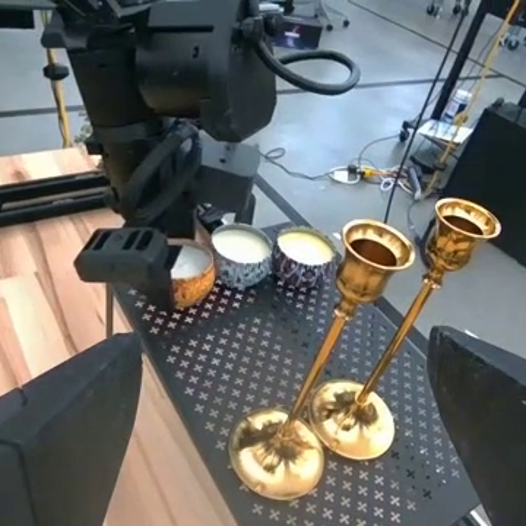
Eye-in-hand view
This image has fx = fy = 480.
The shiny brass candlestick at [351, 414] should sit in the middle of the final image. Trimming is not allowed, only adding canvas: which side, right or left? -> right
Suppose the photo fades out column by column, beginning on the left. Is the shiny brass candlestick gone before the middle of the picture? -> no
